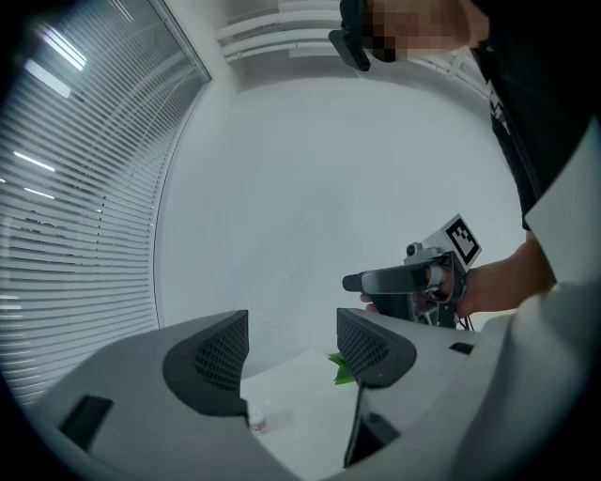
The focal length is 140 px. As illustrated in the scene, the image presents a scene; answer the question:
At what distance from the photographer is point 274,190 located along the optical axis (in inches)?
26.95

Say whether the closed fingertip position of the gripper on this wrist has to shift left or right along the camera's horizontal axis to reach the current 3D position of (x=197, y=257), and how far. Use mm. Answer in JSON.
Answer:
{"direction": "left", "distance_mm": 512}

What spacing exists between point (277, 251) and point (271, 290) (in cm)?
19.2

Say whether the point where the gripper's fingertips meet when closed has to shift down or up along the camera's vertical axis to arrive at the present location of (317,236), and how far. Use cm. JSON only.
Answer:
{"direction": "up", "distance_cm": 6.9}

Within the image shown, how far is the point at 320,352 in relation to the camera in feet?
1.883

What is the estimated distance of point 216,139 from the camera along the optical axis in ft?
2.363

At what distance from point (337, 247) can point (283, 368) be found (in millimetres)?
683

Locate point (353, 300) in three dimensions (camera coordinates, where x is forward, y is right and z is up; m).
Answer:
(0.593, 0.246, -0.275)

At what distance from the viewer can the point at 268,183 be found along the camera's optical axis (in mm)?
692

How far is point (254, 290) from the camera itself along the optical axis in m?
0.664

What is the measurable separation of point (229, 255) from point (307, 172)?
1.914 ft

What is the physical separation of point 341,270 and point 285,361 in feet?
1.815

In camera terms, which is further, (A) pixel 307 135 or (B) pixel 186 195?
(A) pixel 307 135

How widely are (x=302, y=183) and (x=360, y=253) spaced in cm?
43.0

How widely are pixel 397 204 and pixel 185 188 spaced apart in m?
1.044

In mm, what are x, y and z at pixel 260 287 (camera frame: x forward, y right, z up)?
(659, -190, -231)

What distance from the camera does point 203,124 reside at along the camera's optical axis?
1.966 feet

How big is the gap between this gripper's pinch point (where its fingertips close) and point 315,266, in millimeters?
525

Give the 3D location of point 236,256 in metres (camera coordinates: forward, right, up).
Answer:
(0.686, -0.323, -0.083)

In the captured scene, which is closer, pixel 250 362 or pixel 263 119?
pixel 250 362

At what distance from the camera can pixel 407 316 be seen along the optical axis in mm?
166

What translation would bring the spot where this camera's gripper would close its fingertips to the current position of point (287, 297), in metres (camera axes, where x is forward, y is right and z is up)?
(0.522, -0.062, -0.216)

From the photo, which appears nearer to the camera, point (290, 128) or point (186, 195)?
point (186, 195)

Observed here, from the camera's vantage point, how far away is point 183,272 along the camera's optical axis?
1.739ft

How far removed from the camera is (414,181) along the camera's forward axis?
61.4 cm
